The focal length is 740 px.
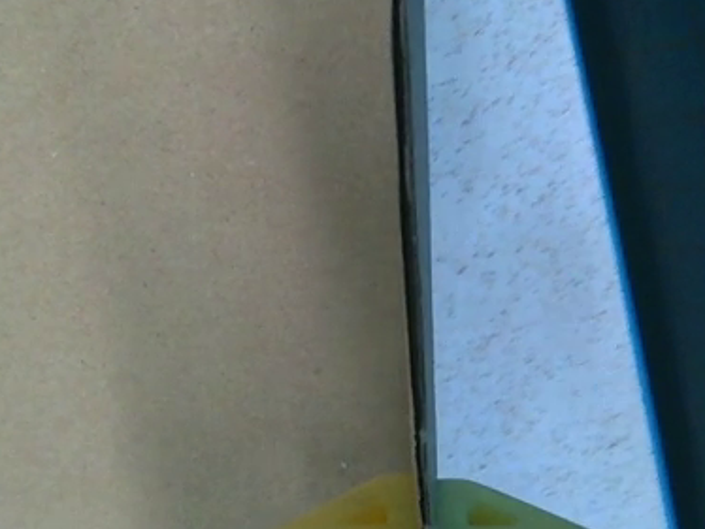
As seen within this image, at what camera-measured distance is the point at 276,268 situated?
0.269 m

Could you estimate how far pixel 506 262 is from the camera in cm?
34.7

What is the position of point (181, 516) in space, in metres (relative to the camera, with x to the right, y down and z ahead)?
(-0.057, 0.085, 0.256)

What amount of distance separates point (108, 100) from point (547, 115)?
214mm

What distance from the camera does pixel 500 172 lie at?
0.339 metres

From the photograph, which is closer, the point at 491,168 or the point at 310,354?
the point at 310,354

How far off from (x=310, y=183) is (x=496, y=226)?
0.351 ft

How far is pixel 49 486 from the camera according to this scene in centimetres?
23.1

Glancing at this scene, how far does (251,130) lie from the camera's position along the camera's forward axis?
0.851 ft

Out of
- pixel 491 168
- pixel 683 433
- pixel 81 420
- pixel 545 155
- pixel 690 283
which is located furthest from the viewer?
pixel 683 433

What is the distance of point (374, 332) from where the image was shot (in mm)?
298

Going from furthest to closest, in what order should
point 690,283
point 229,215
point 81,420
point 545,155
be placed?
1. point 690,283
2. point 545,155
3. point 229,215
4. point 81,420

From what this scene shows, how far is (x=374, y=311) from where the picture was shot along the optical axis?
0.974 feet

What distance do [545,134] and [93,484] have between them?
25.0cm

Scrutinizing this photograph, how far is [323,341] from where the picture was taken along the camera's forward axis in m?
0.284

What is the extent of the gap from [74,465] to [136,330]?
0.145 ft

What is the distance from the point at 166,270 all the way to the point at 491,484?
0.195 m

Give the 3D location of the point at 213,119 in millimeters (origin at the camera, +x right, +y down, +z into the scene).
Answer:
(-46, -49, 251)

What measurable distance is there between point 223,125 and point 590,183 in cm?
21.4

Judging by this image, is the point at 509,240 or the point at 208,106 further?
the point at 509,240

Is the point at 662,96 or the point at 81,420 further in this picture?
the point at 662,96

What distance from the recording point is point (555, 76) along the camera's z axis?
359 millimetres

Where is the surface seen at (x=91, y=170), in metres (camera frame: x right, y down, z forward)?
(-0.078, -0.029, 0.230)
